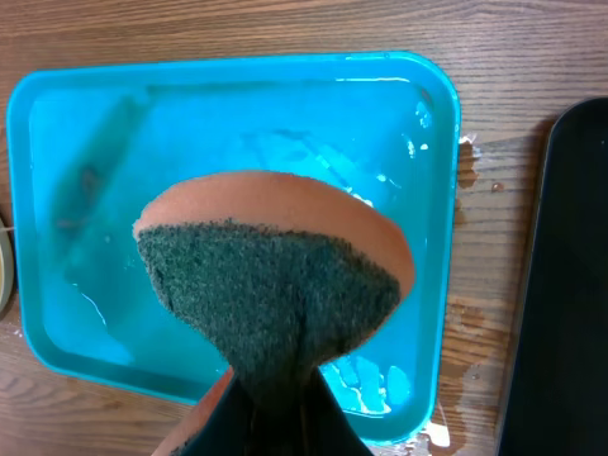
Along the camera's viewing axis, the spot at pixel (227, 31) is 33 centimeters out.
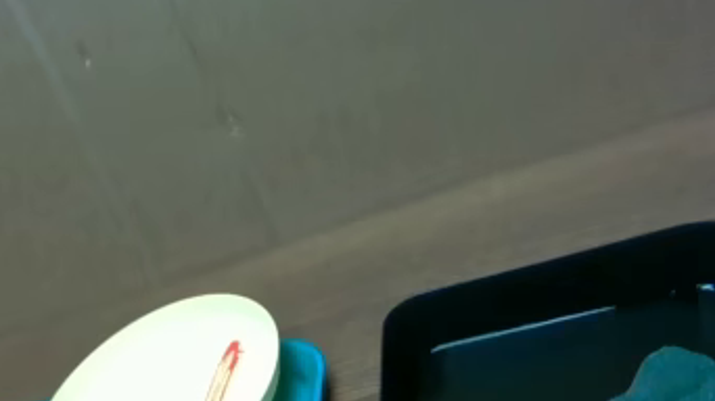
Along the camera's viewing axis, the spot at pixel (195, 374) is 46 centimeters out.
